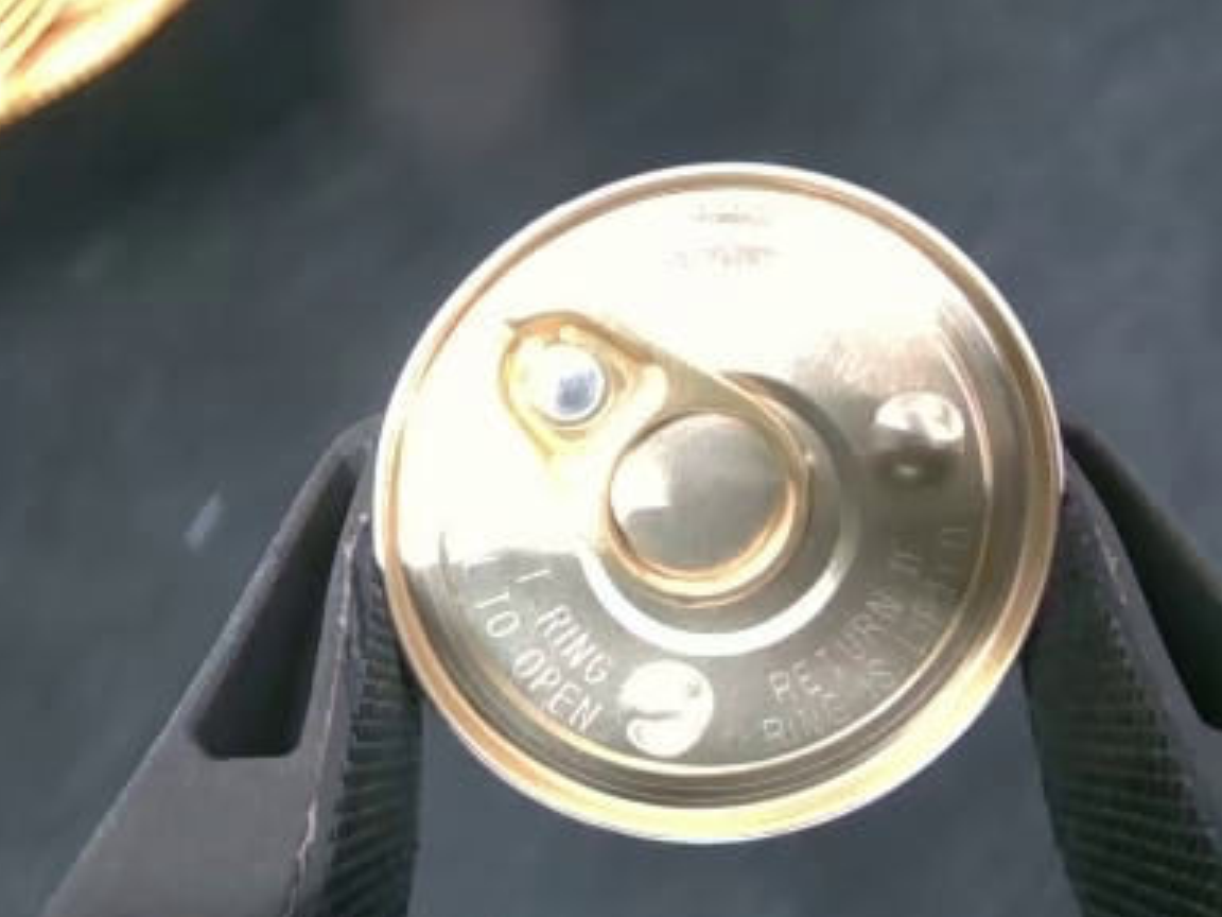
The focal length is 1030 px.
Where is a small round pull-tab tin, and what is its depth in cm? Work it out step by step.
Pixel: (717, 466)
Opposite edges: (377, 503), (1058, 503)
Size in pixels = 1058 − 377 = 681 px
Physical size ≈ 6.7 cm
Depth = focal length × physical size / size in pixels = 1030 × 6.7 / 681 = 10.1 cm
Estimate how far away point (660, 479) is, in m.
0.099
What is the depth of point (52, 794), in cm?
18.0
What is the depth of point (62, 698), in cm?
17.9
